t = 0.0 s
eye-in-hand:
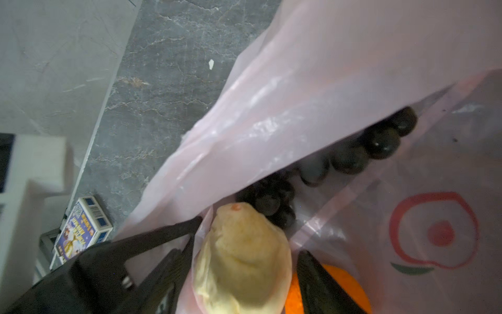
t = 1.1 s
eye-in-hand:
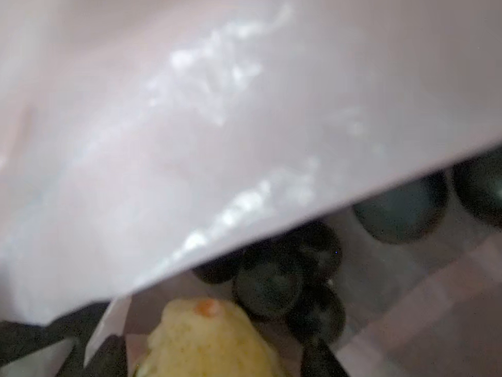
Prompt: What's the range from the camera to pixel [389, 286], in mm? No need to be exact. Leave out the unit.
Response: 116

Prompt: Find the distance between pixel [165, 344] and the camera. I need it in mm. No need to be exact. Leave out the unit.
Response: 80

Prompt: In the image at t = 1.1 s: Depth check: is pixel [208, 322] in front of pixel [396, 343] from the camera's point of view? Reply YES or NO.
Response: YES

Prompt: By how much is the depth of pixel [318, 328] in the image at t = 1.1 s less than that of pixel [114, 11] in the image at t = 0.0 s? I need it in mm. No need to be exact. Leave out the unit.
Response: 181

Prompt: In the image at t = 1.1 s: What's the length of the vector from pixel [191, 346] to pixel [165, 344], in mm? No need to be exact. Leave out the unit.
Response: 6

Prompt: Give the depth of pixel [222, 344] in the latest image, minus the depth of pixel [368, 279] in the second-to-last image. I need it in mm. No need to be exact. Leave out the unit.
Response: -49

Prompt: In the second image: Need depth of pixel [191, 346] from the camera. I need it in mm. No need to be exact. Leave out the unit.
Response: 78

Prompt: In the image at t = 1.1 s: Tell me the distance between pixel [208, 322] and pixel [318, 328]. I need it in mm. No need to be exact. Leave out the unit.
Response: 42

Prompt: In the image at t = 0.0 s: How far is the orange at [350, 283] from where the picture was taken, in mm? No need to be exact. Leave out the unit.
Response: 119

